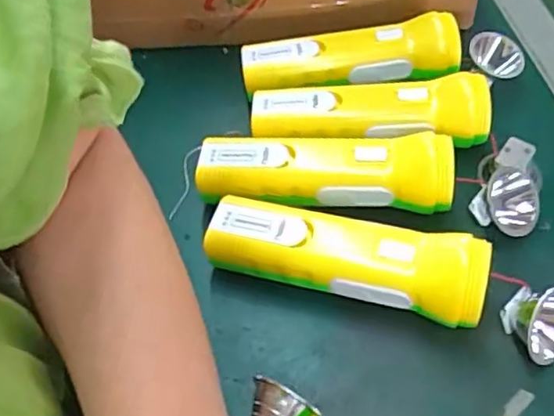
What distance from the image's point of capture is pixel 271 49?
1.532ft

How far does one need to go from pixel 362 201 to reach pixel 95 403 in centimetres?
20.1

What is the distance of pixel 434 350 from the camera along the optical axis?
1.168 feet

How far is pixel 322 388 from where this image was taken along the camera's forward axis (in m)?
0.349

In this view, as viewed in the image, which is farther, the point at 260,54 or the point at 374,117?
the point at 260,54

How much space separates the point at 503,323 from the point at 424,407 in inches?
2.68

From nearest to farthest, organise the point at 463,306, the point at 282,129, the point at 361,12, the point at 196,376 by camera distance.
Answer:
the point at 196,376 → the point at 463,306 → the point at 282,129 → the point at 361,12

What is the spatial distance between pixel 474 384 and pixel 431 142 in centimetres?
14.9

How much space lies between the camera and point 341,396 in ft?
1.134

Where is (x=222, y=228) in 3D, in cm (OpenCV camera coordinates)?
(-3.1, 1.2, 37.3)

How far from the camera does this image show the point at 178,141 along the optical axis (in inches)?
18.14

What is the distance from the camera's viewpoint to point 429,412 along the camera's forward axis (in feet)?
1.105

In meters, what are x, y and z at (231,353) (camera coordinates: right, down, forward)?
(-0.025, 0.084, 0.366)

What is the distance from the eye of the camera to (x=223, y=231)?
372mm

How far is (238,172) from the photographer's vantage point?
1.307ft

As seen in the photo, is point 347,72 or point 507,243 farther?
point 347,72

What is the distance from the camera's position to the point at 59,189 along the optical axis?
256 mm

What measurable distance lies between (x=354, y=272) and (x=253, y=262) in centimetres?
6.1

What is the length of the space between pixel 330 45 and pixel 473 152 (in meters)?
0.136

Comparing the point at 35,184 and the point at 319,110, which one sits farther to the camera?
the point at 319,110

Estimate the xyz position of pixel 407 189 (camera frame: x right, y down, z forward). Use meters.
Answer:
(0.083, -0.012, 0.382)

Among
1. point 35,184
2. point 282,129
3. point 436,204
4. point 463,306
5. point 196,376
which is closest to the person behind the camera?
point 35,184

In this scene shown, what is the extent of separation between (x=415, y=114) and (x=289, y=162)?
0.312 feet
